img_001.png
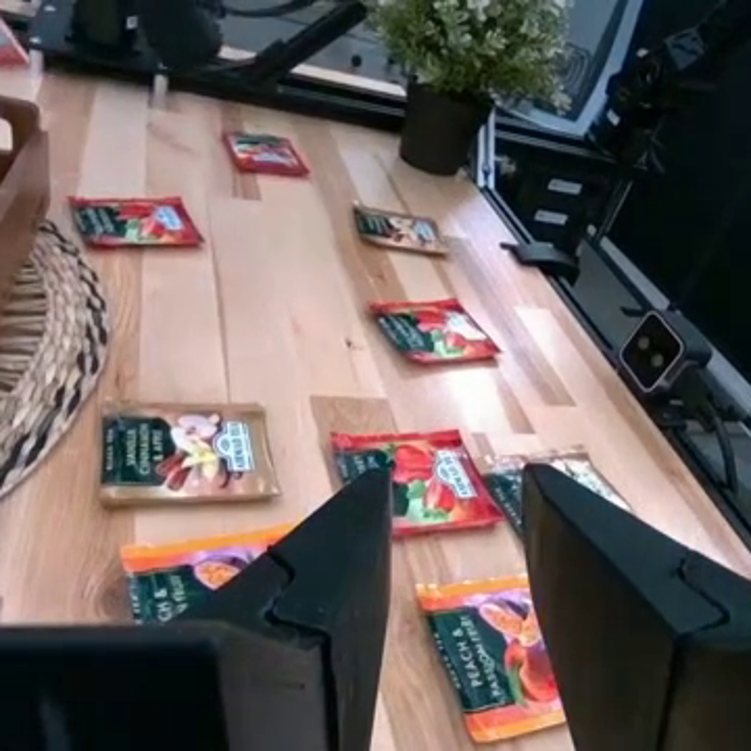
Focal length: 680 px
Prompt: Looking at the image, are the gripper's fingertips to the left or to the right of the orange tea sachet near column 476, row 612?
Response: left

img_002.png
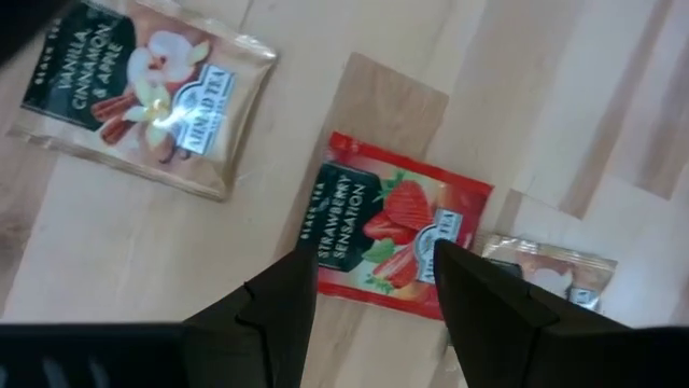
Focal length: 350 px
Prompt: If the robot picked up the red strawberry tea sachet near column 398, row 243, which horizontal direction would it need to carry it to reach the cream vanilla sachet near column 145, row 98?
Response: left

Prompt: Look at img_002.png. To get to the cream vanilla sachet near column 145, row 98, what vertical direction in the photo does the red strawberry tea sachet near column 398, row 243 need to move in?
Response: up

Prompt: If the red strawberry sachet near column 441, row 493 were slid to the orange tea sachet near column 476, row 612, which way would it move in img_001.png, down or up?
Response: down

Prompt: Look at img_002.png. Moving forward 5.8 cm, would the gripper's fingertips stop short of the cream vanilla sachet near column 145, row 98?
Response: no

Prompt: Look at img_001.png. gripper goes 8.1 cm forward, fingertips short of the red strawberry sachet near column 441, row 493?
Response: yes

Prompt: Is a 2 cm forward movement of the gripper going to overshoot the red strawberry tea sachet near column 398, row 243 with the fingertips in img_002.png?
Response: no

